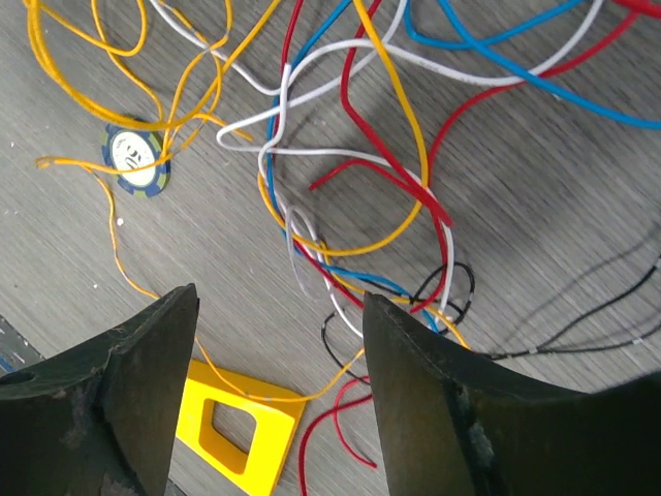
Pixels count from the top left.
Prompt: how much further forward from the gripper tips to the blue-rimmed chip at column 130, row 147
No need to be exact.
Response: 9 centimetres along the approach axis.

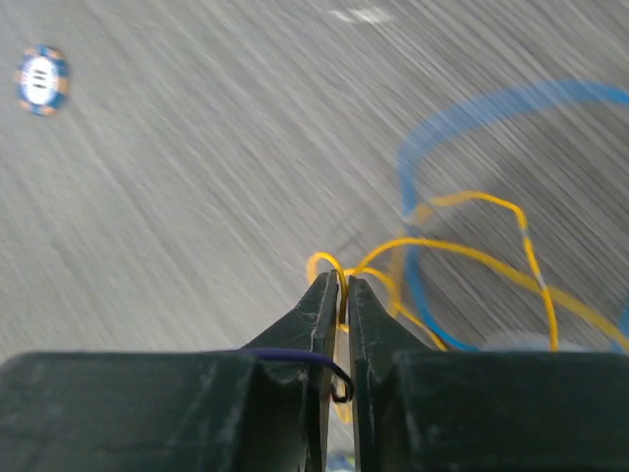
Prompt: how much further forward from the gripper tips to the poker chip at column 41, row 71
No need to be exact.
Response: 15 centimetres along the approach axis.

